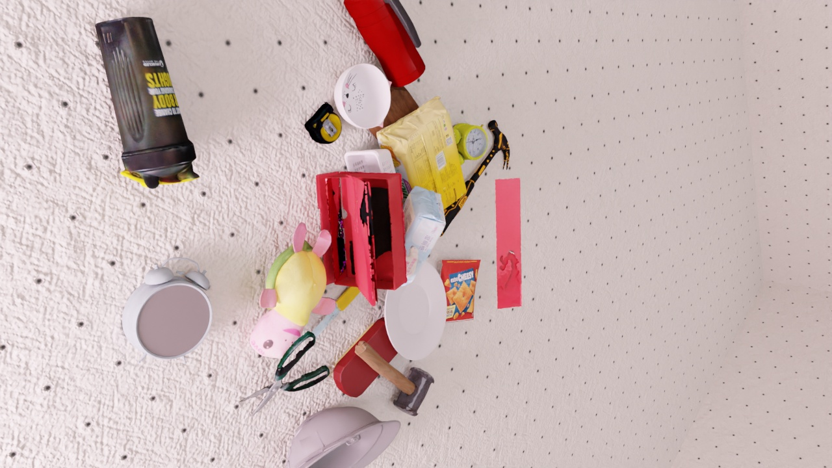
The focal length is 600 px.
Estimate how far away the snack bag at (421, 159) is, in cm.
119.1
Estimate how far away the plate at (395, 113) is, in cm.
116.8
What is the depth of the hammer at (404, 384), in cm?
119.1
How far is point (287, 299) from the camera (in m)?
0.977
